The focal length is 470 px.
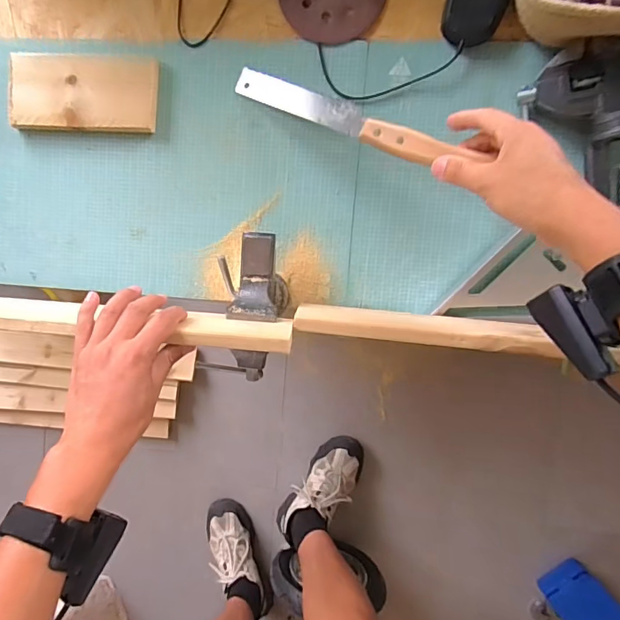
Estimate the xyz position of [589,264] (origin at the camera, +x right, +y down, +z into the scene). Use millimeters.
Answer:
(183, -30, 336)

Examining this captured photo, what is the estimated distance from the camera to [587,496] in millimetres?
1109

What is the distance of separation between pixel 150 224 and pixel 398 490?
87.6cm

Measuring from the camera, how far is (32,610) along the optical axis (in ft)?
0.96

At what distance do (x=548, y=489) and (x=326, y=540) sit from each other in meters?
0.55

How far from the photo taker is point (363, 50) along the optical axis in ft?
1.75

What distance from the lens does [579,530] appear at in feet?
3.73

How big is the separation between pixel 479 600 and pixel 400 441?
0.44 metres

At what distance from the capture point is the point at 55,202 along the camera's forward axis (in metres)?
0.55

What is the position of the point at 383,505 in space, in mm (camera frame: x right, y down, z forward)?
(167, 462, 1117)

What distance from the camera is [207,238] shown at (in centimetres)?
55.8

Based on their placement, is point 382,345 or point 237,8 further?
point 382,345

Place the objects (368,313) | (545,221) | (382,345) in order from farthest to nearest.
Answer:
1. (382,345)
2. (368,313)
3. (545,221)

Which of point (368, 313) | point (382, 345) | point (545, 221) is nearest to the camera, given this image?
point (545, 221)

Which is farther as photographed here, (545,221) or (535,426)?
(535,426)

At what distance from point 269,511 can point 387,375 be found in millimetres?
442

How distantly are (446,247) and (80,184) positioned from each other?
443mm

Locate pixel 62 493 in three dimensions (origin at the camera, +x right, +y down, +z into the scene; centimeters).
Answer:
(-18.7, 13.9, 33.0)

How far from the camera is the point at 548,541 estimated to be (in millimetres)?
1155

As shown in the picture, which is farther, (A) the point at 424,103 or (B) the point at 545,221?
(A) the point at 424,103

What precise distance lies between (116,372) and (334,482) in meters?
0.78

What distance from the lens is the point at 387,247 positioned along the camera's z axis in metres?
0.56

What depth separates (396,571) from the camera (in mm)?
1134
